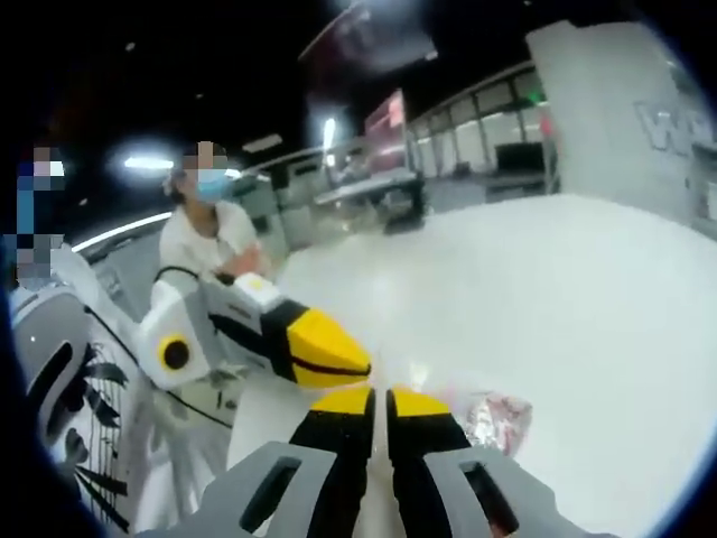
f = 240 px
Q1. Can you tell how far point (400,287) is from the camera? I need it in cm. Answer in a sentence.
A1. Measured from the camera, point (400,287) is 32 centimeters away.

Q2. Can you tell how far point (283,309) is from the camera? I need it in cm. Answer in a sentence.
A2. Measured from the camera, point (283,309) is 13 centimeters away.

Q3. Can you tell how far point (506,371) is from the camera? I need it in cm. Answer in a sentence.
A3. Measured from the camera, point (506,371) is 15 centimeters away.

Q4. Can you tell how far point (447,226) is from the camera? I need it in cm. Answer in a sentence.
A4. Measured from the camera, point (447,226) is 57 centimeters away.

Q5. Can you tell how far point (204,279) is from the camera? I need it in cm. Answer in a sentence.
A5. Measured from the camera, point (204,279) is 14 centimeters away.

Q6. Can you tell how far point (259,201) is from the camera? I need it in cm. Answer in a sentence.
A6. Measured from the camera, point (259,201) is 347 centimeters away.

